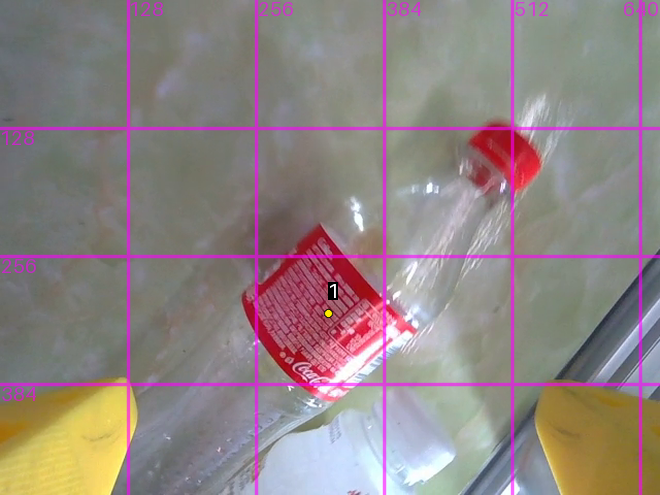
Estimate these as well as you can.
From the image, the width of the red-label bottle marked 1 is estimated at 6 centimeters.
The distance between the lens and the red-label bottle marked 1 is 15 centimeters.
